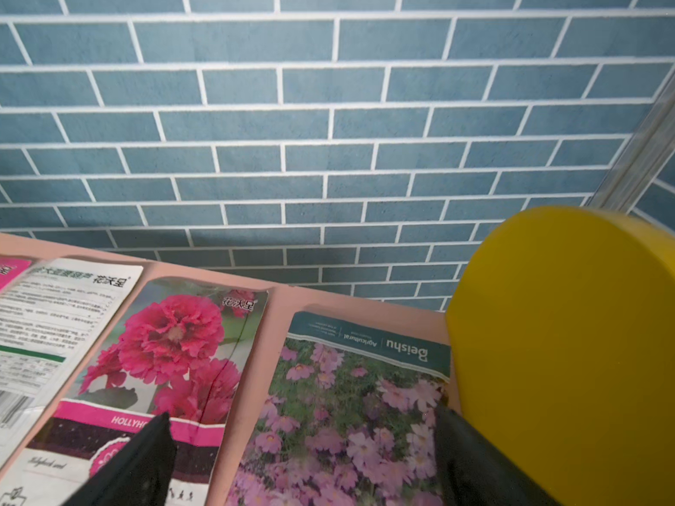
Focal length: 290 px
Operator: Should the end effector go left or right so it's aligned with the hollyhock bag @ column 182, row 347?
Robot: left
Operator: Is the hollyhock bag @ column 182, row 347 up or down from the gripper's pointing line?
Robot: down
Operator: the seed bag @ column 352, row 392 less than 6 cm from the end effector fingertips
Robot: No
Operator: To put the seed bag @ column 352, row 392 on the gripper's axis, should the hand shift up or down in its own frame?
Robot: down
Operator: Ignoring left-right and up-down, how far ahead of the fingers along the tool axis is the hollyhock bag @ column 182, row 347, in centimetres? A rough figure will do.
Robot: 10
